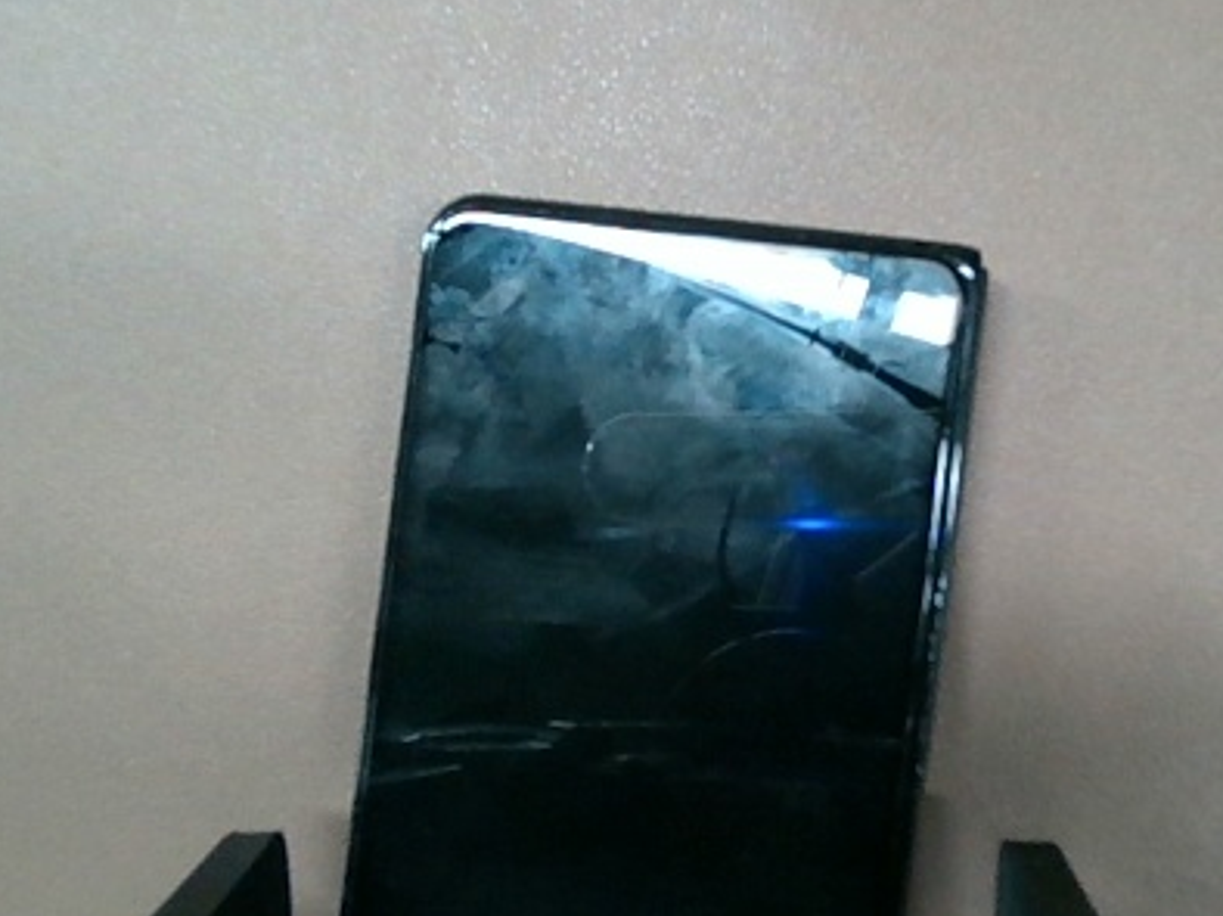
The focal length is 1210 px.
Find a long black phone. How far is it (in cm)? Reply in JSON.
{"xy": [653, 712], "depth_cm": 15.6}
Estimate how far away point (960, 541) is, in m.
0.159
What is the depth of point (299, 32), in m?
0.167
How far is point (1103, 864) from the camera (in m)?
0.158
